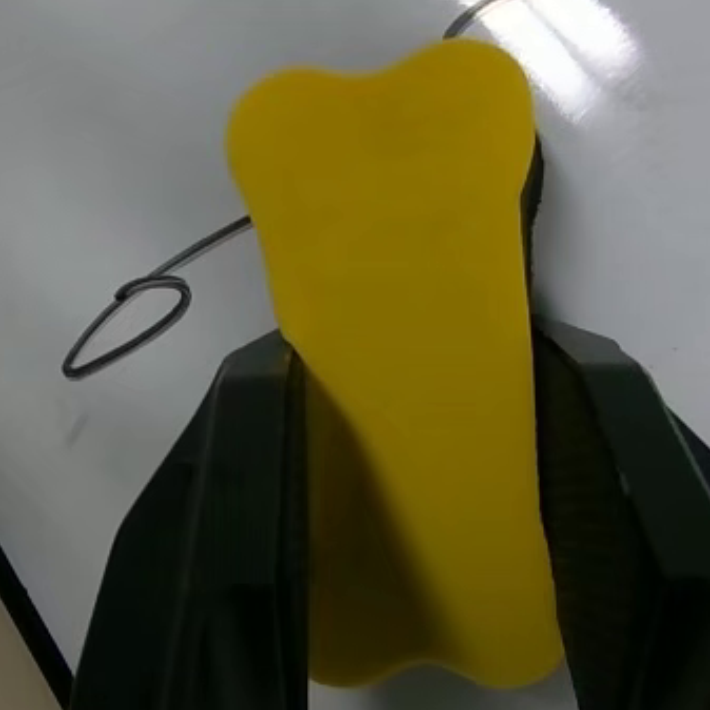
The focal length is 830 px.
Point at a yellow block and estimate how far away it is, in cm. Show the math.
Pixel: (380, 180)
Opposite edges: (377, 72), (408, 663)
Span in pixels = sqrt((408 - 377)^2 + (663 - 72)^2) = 592 px
Real span: about 6.3 cm
Distance from the camera = focal length * real span / span in pixels = 830 * 6.3 / 592 = 8.8 cm
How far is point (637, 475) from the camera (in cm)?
6.9
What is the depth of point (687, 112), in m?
0.103
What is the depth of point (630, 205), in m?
0.105
